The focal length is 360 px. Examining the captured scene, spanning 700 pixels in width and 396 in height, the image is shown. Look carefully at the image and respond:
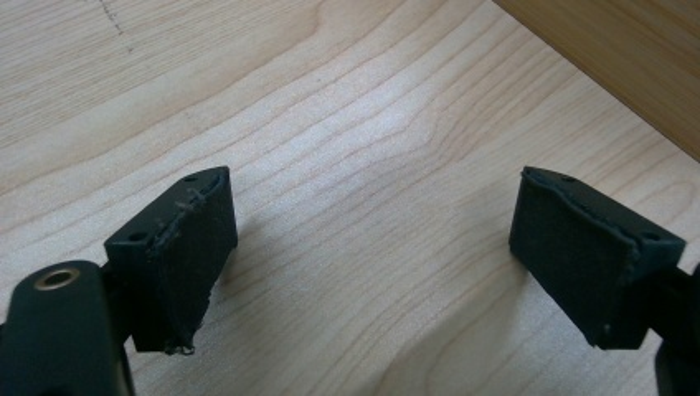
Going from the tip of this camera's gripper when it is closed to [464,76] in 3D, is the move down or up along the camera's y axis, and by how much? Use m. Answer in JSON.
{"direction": "up", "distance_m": 0.038}

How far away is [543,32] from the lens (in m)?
0.132

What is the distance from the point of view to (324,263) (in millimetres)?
98

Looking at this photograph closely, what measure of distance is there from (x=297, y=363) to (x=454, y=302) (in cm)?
4.3

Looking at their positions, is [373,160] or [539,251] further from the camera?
[373,160]

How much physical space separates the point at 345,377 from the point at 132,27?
0.470ft

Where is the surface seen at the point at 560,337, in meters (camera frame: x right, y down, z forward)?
(0.054, 0.036, 0.091)

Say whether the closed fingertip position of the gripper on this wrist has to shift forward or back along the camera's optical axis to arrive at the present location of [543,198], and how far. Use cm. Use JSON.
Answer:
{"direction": "back", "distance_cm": 3.1}

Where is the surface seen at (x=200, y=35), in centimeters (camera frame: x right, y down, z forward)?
(-5.6, -6.1, 13.3)

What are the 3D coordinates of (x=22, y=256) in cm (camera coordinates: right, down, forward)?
(-9.0, 1.6, 9.8)

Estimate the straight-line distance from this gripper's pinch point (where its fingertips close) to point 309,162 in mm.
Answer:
19

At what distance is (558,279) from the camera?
0.074 m

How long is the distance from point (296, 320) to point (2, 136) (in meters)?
0.112

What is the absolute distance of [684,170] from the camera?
4.42 inches

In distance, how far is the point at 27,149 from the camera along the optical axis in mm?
112

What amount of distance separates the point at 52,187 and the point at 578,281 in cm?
14.0

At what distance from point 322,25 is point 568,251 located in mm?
114

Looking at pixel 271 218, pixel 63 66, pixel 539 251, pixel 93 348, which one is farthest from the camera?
pixel 63 66

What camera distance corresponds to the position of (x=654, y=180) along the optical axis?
11.1 centimetres

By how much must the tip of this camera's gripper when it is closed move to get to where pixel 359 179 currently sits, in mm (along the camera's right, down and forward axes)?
(-2, -1, 1)

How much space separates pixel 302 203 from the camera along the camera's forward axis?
0.105 m

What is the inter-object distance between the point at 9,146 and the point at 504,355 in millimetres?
158

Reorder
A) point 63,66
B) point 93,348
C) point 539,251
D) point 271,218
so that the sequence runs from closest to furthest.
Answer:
point 93,348 → point 539,251 → point 271,218 → point 63,66

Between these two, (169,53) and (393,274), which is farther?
(169,53)

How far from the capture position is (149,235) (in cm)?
6.2

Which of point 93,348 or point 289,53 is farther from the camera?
point 289,53

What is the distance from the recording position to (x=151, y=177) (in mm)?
108
